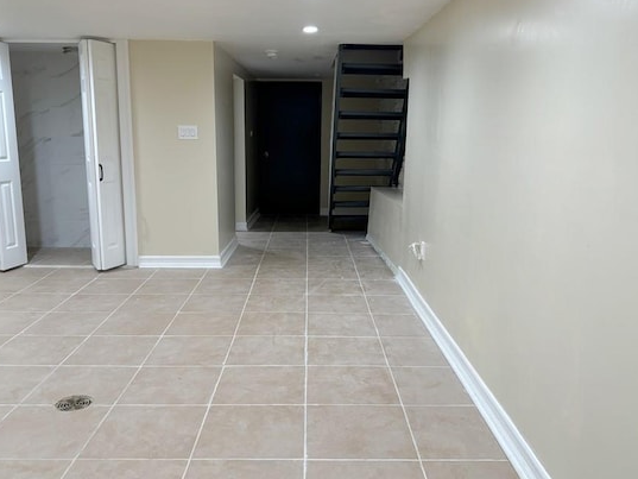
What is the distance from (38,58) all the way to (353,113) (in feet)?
11.1

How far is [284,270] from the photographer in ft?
16.1

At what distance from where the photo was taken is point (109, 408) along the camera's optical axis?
2.47 metres

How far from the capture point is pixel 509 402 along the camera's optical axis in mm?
2175

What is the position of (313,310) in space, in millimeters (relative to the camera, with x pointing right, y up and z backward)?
(-45, -527, -3817)

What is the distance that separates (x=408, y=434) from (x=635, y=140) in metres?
1.51

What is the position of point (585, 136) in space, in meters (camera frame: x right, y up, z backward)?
(0.82, 0.32, -1.60)

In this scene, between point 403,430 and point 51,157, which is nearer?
point 403,430

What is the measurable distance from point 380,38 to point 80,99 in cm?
327

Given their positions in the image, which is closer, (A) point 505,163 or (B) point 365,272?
(A) point 505,163

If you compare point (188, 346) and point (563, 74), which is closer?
point (563, 74)

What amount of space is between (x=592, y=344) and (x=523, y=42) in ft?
3.98

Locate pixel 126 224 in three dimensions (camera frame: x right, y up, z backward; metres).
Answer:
(-1.83, 0.15, -4.84)

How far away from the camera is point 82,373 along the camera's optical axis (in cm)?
280

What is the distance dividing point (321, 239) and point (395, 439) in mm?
4167

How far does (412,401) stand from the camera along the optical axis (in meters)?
2.56

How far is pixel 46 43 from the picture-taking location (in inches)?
178

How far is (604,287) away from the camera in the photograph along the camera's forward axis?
4.89 ft

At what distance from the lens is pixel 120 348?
3123 millimetres

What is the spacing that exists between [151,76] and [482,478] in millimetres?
4126

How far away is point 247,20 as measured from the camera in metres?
3.66

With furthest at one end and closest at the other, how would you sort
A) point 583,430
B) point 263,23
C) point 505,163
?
point 263,23 → point 505,163 → point 583,430

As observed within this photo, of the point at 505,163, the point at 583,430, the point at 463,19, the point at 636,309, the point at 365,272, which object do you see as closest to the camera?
the point at 636,309
